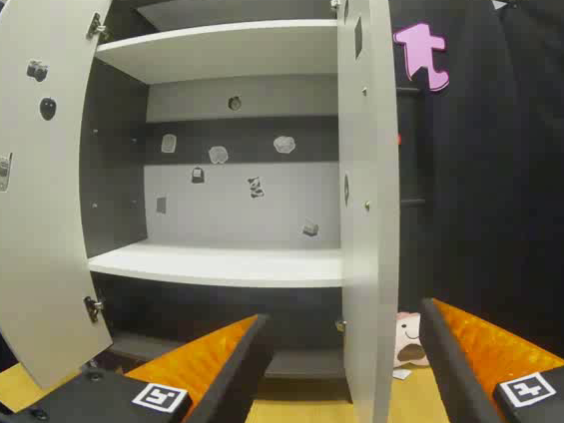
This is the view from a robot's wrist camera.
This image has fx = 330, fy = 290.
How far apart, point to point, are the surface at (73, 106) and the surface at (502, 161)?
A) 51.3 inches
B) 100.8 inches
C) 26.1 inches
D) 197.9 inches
A
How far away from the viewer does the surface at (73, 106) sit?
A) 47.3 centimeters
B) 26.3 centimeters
A
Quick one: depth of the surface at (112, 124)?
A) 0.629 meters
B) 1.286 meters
A
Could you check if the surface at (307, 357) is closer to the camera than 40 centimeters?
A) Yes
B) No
B
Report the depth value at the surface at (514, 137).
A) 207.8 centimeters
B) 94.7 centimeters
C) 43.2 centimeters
B
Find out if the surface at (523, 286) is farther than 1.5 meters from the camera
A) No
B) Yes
A
